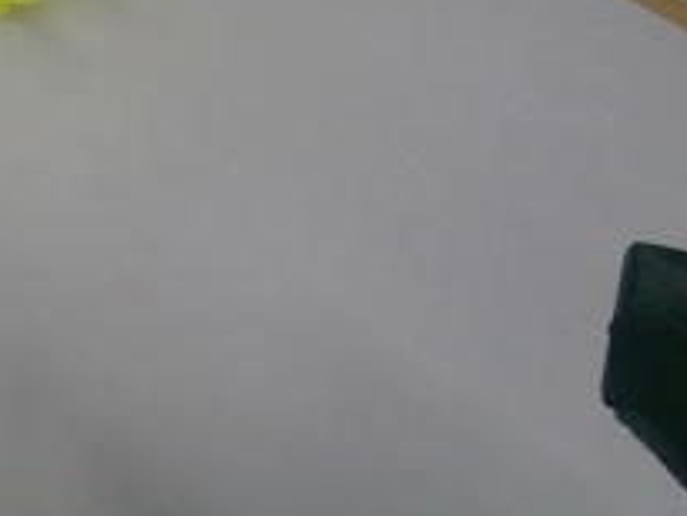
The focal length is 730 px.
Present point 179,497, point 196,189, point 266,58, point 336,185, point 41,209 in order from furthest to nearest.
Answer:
point 266,58
point 336,185
point 196,189
point 41,209
point 179,497

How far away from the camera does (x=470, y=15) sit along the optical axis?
0.297m

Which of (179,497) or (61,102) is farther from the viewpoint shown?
(61,102)

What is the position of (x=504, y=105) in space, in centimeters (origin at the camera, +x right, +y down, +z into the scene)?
(5.4, -5.3, 26.3)

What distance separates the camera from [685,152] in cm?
28.8

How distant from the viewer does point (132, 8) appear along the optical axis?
223 millimetres

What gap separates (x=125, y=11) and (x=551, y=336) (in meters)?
0.157

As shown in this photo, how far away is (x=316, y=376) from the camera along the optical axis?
0.165 m

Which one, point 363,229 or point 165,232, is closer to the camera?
point 165,232

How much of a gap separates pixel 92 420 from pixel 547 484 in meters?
0.100

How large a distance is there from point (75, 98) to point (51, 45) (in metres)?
0.023

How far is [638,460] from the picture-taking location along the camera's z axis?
0.610 feet

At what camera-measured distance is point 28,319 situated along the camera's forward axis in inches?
5.73

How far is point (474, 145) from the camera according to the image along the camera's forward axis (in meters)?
0.242

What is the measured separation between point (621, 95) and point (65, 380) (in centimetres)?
24.2

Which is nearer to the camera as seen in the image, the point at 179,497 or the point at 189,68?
the point at 179,497

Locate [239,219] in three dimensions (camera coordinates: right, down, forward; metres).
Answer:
(-0.027, -0.010, 0.185)

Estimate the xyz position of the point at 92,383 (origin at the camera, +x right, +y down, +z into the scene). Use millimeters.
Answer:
(-51, 26, 143)

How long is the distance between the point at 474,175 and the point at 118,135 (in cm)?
10.9

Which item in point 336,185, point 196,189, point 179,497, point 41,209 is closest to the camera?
point 179,497

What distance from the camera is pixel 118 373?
0.481 feet

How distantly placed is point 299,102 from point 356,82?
2.6 cm

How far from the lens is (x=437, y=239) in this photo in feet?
0.682
